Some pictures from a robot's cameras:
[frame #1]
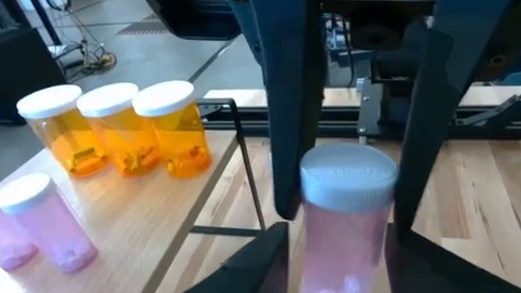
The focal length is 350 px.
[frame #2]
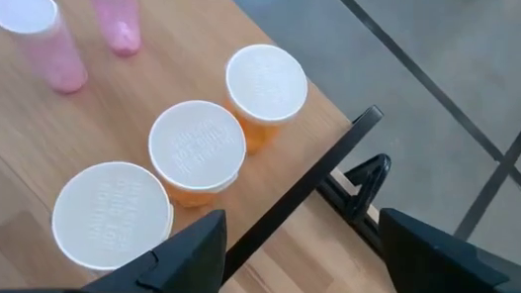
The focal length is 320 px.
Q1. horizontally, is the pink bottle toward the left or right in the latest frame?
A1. Left

